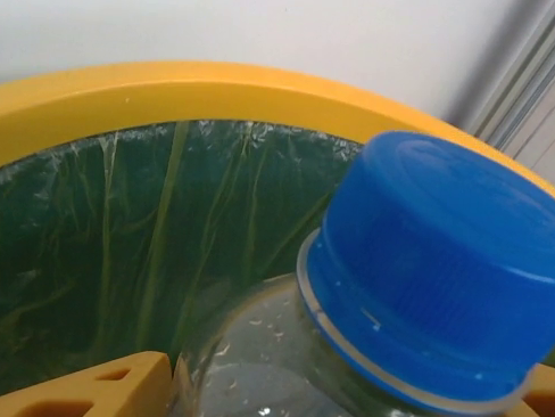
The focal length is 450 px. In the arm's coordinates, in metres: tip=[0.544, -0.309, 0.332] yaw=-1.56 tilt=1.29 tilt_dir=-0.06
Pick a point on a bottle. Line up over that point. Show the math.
Bottle: at (282, 391)
Where the gripper would land: (302, 366)
Error right in the image ≈ -0.009 m
Error up in the image ≈ -0.014 m
Image right, in the arm's axes = (cos(yaw), sin(yaw)) = (cos(-1.56), sin(-1.56)) = (0.011, -1.000)
Image up, in the arm's axes = (-sin(yaw), cos(yaw)) = (1.000, 0.011)
Move = error right × image right + error up × image up = -0.009 × (0.011, -1.000) + (-0.014) × (1.000, 0.011) = (-0.014, 0.009) m
Goal = tip + move = (0.544, -0.309) + (-0.014, 0.009) = (0.530, -0.300) m
Length of the move = √((-0.014)² + 0.009²) = 0.017 m
Lined up before moving (within 0.02 m)? 0.017 < 0.02, so yes
